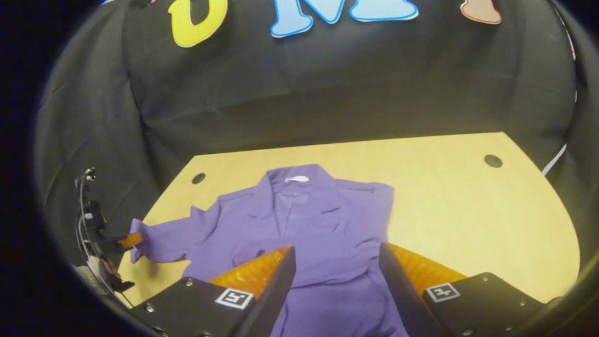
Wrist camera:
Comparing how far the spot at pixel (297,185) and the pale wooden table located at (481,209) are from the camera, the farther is the spot at pixel (297,185).
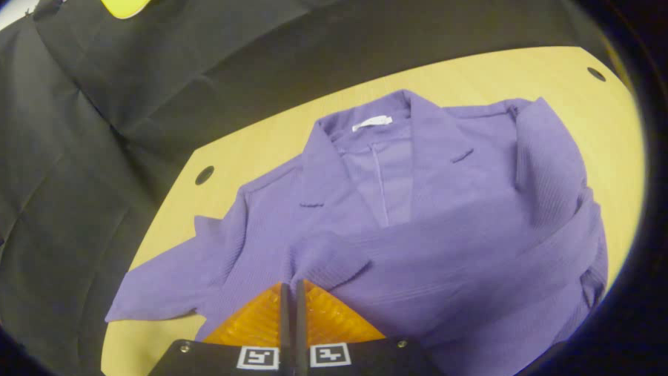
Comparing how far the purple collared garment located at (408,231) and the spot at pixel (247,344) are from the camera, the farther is the purple collared garment located at (408,231).
